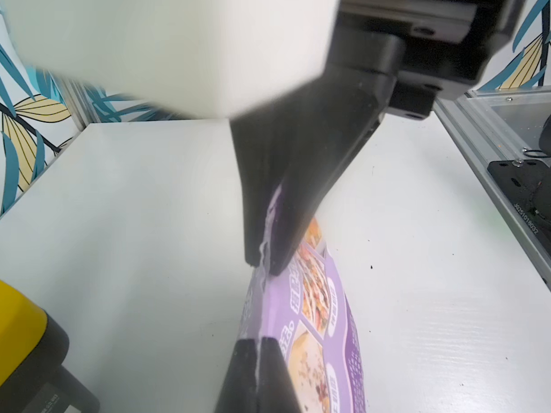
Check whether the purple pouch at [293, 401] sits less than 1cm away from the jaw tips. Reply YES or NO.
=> NO
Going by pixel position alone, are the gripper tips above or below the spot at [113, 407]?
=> above
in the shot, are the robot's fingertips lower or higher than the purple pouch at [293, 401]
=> higher
